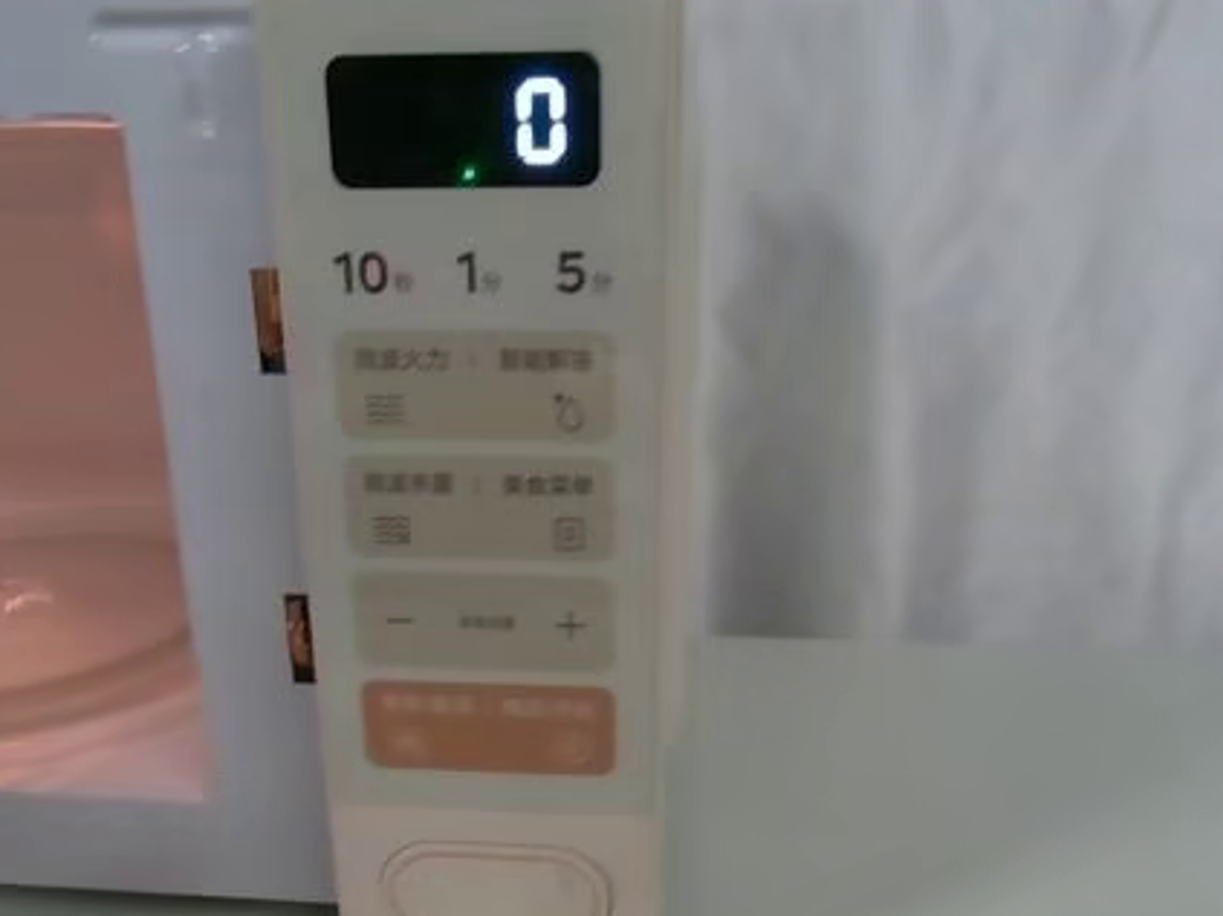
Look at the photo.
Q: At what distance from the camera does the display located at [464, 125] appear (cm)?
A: 21.7 cm
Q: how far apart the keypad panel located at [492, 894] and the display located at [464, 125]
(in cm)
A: 17.6 cm
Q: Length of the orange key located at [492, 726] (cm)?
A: 5.9 cm
